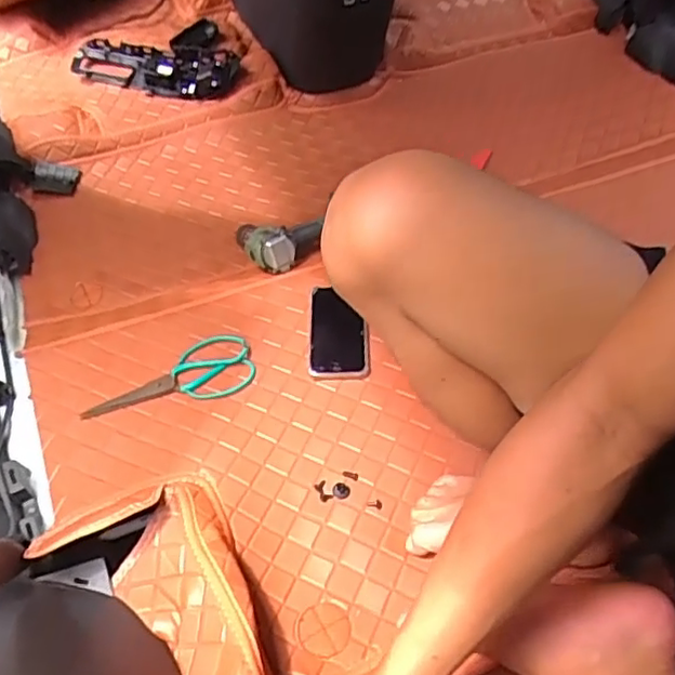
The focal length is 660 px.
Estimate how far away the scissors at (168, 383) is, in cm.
86.0
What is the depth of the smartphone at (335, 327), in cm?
89.6
